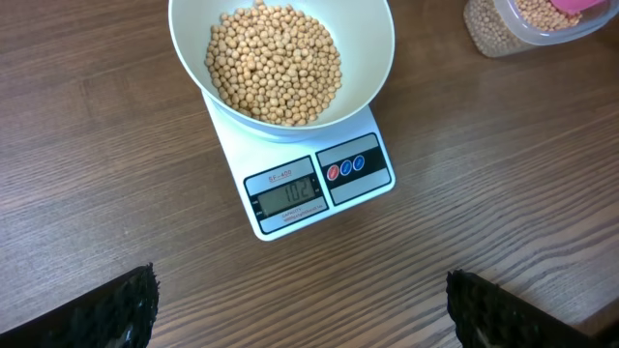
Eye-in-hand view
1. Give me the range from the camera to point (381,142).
About 32.0 centimeters from the camera.
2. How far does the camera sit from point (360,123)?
It's 31.6 centimeters away.
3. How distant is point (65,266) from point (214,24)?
Roughly 24.2 centimeters.
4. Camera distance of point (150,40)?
About 30.9 centimeters from the camera.
